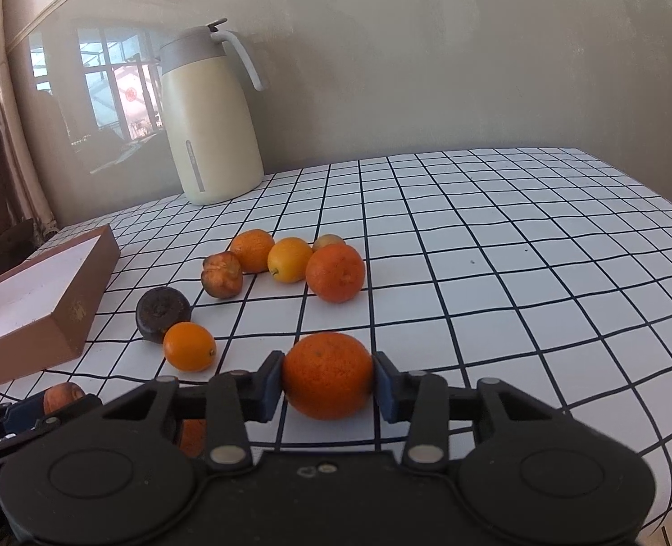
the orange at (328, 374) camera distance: 4.5 in
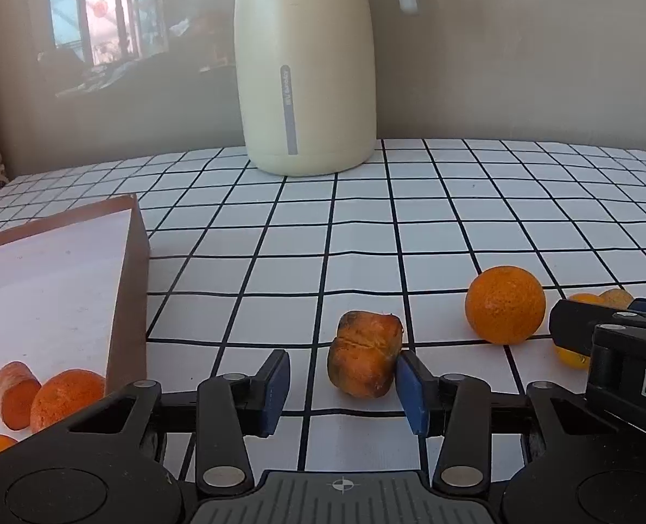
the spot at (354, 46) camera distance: 12.6 in
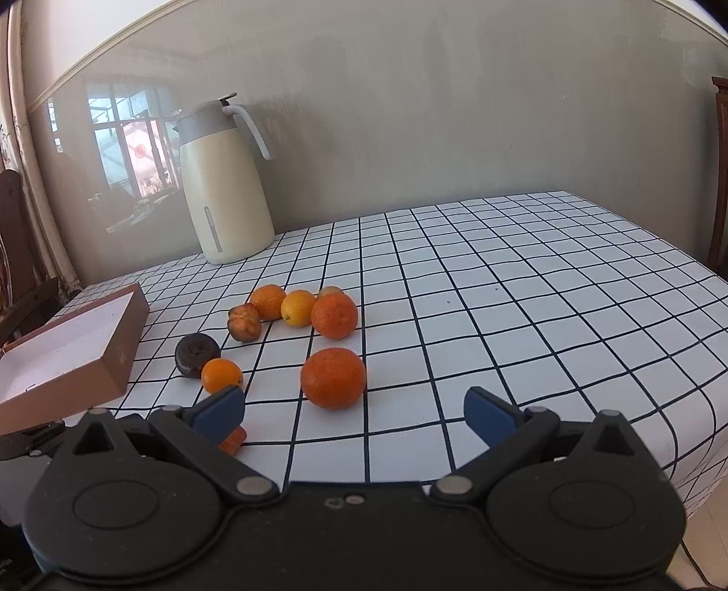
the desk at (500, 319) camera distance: 10.6 in
